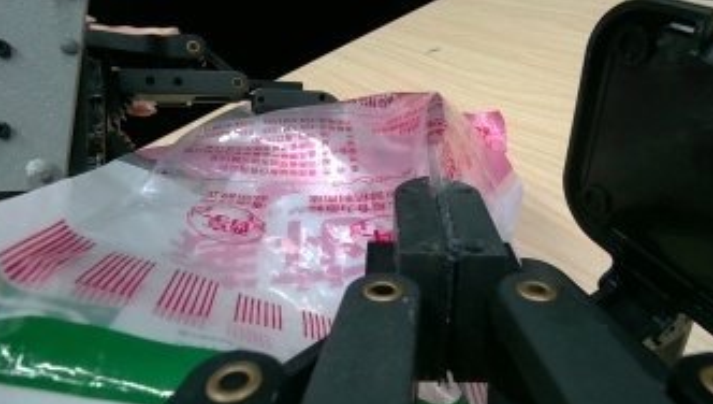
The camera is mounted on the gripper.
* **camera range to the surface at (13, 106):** 12 centimetres
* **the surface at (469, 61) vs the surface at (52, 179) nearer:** the surface at (52, 179)
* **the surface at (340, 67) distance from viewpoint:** 50 centimetres
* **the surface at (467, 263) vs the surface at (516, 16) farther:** the surface at (516, 16)
